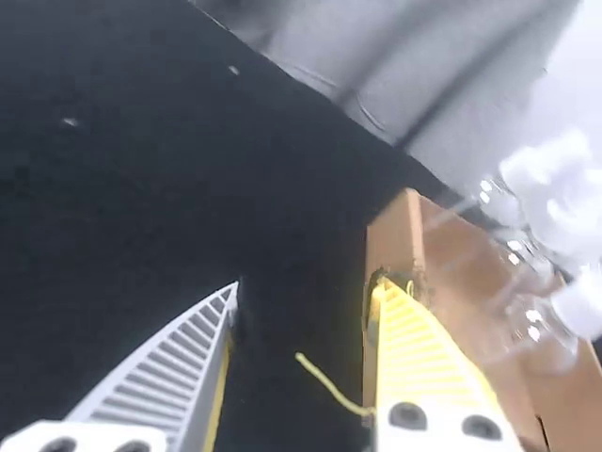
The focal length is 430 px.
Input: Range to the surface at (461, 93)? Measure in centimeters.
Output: ~63.6 centimeters
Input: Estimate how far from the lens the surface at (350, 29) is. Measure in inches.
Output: ~23.4 inches
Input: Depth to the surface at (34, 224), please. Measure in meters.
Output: ~0.213 meters
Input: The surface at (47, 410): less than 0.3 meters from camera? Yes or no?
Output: yes
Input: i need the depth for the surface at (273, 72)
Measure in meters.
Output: ~0.443 meters
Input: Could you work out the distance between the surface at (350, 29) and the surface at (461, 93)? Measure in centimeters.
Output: ~19.1 centimeters
